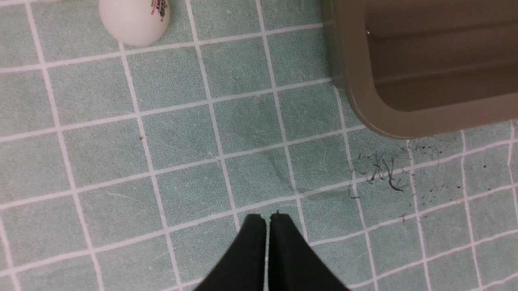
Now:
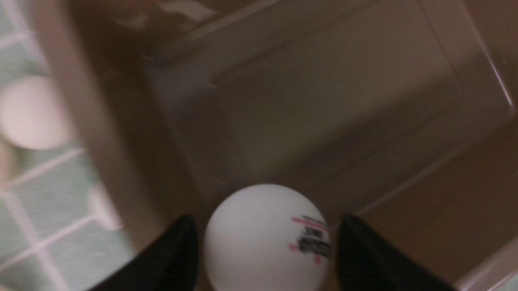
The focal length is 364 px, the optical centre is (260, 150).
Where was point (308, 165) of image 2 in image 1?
[406, 15]
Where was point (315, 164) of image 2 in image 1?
[412, 16]
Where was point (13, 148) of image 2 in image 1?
out of view
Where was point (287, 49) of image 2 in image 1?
out of view
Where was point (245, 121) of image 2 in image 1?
out of view
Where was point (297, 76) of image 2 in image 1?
out of view
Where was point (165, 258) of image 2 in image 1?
on the gripper
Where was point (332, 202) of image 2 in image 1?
[415, 52]
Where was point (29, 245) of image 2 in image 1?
out of view
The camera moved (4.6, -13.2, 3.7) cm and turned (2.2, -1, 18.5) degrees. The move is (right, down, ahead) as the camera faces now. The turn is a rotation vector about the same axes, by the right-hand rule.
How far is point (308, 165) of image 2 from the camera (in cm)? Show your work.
Match in image 1: (406, 15)
Lens distortion: small
Corrected for the turn = (406, 15) rotated by (-2.2, 1, -18.5) degrees = (363, -10)
Parallax in y = -10 - 165 = -175 px
Pixels from centre = -10 - 150 = -160 px
Depth = (focal length * move down - pixels from centre * move ahead) / parallax = (364 * (-13.2) - (-160) * 3.7) / (-175) = (-4804.8 - (-592)) / (-175) = -4212.8 / (-175) = 24.1 cm
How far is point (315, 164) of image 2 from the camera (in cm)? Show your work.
Match in image 1: (412, 16)
Lens distortion: small
Corrected for the turn = (412, 16) rotated by (-2.2, 1, -18.5) degrees = (369, -11)
Parallax in y = -11 - 164 = -175 px
Pixels from centre = -11 - 150 = -161 px
Depth = (focal length * move down - pixels from centre * move ahead) / parallax = (364 * (-13.2) - (-161) * 3.7) / (-175) = (-4804.8 - (-595.7)) / (-175) = -4209.1 / (-175) = 24.1 cm
